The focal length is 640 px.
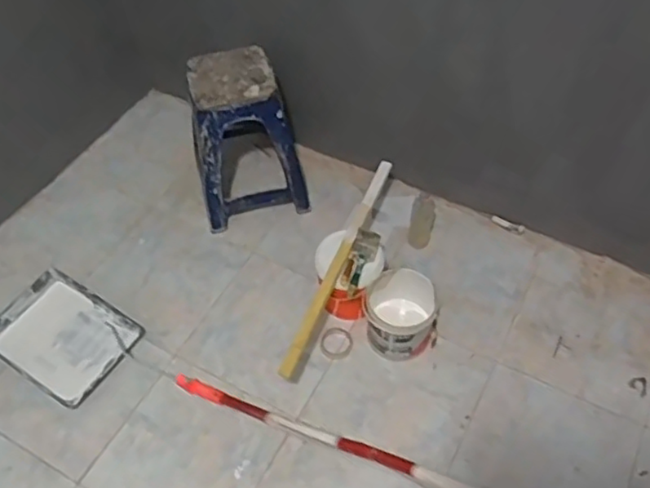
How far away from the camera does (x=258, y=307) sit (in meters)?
1.853

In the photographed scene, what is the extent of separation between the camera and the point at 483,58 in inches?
66.00

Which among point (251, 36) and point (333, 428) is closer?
point (333, 428)

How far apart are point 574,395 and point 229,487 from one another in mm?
895

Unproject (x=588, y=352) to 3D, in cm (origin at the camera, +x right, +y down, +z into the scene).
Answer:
(69.9, 28.7, 167.6)

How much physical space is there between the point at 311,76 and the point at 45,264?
3.266ft

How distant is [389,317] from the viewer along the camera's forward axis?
1.735 m

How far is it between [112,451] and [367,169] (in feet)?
3.709

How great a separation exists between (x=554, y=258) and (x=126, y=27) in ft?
4.783

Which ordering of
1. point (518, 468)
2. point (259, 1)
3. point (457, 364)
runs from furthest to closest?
point (259, 1) → point (457, 364) → point (518, 468)

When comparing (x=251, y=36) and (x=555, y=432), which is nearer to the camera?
(x=555, y=432)

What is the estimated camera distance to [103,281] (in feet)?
5.840

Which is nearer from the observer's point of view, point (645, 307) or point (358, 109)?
point (645, 307)

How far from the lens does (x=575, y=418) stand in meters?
1.551

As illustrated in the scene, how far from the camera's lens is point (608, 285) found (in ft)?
5.728

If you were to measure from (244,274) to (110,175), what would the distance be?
0.572 meters

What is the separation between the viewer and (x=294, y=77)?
2038mm

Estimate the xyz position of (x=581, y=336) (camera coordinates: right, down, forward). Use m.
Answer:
(0.694, 0.250, 1.706)

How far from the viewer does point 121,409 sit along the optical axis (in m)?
1.621

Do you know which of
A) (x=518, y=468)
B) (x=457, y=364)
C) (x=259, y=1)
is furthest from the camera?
(x=259, y=1)

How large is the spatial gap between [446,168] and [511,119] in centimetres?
26.4

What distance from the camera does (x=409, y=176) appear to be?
200.9 centimetres

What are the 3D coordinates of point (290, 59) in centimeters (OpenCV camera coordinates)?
(-10.7, -57.9, 200.7)
